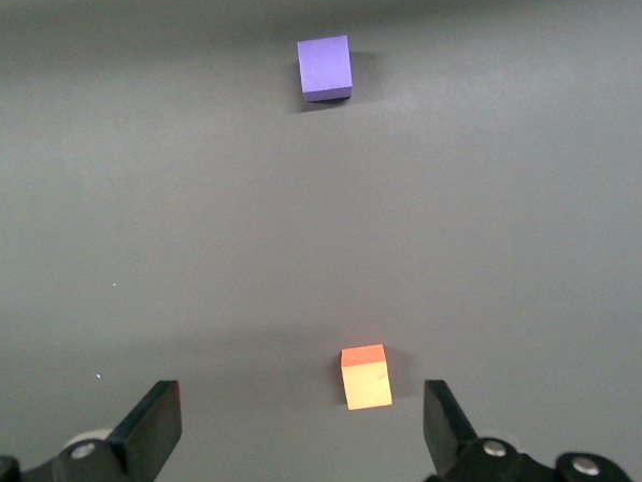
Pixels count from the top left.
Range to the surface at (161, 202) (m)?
0.602

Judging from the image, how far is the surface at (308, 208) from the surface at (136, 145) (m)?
0.261

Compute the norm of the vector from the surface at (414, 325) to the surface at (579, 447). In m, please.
0.318

